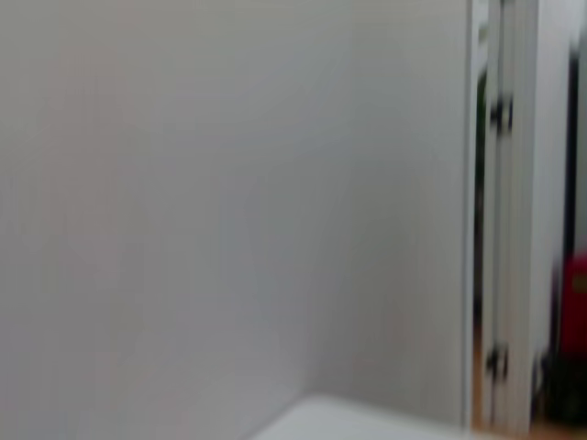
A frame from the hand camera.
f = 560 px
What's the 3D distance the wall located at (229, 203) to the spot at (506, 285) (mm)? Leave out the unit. 1786
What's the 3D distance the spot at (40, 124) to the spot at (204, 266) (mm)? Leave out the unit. 202
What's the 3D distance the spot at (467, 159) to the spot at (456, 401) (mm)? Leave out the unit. 558
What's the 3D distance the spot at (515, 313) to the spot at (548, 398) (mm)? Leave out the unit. 369
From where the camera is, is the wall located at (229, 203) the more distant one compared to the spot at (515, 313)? no
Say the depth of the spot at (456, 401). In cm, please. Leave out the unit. 129.6
